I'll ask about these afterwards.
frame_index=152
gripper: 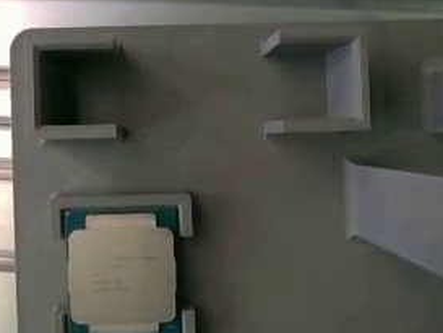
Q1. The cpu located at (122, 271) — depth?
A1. 25.8 centimeters

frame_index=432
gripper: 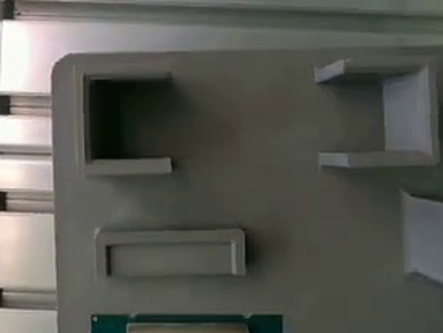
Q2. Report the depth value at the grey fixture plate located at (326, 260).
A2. 26.8 centimeters

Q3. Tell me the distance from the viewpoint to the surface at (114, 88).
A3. 25.3 centimeters

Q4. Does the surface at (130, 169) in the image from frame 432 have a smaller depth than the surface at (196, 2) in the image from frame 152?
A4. yes

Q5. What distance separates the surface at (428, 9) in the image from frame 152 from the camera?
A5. 28.8 centimeters

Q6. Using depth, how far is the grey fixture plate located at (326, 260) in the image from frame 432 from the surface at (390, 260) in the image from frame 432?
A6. 2.6 centimeters

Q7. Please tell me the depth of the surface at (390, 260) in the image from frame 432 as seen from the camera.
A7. 27.0 centimeters

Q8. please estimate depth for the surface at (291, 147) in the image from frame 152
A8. 27.8 centimeters

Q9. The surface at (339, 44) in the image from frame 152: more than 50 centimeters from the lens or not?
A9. no

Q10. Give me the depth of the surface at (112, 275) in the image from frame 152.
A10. 25.8 centimeters

